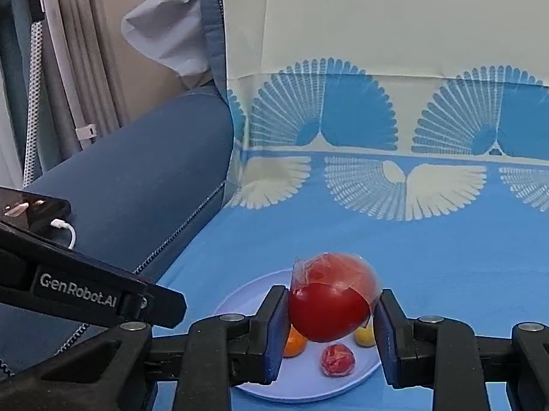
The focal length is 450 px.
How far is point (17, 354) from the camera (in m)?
0.330
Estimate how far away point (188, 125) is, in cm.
72.0
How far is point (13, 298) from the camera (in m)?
0.097
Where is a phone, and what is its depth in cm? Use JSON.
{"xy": [29, 211], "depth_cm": 41.8}
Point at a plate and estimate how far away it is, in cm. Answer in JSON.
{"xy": [301, 383], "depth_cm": 40.3}
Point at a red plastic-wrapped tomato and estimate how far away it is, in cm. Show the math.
Position in the image: (334, 290)
Endpoints: (289, 297), (377, 297)
Size in the image = 377 - 289 = 88 px
True size ≈ 2.7 cm
Distance = focal length · true size / size in the image = 450 · 2.7 / 88 = 13.8 cm
